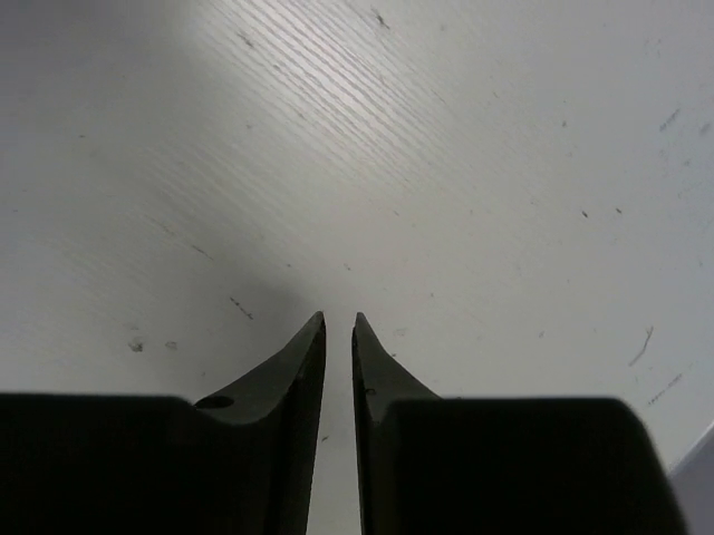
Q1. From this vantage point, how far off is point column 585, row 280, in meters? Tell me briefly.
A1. From where the picture was taken, point column 585, row 280 is about 0.257 meters away.

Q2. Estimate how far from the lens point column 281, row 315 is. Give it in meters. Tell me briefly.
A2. Point column 281, row 315 has a depth from the camera of 0.229 meters.

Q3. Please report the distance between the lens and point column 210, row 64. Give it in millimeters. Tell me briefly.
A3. Point column 210, row 64 lies at roughly 193 millimeters from the camera.

